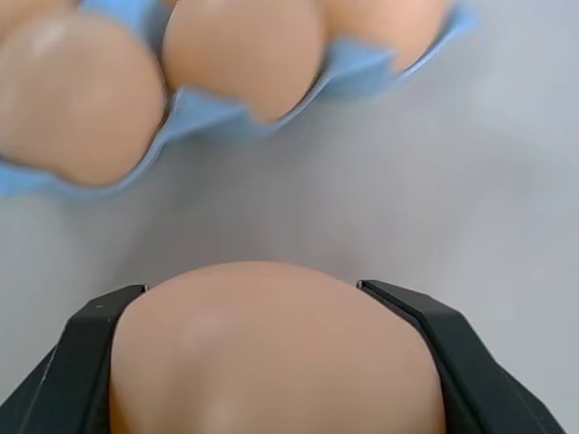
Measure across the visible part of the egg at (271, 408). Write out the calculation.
True size ~ 4.5 cm
Edges: (110, 402), (444, 416)
Size in pixels = sqrt((444 - 110)**2 + (416 - 402)**2) = 334 px
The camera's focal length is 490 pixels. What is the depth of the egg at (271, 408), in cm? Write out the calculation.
Distance from the camera = focal length * true size / size in pixels = 490 * 4.5 / 334 = 6.6 cm
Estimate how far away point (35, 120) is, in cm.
11.3
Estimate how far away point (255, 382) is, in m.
0.063
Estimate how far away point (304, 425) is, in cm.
6.1
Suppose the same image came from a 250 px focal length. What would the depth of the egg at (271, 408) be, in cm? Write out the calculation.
Distance from the camera = focal length * true size / size in pixels = 250 * 4.5 / 334 = 3.4 cm
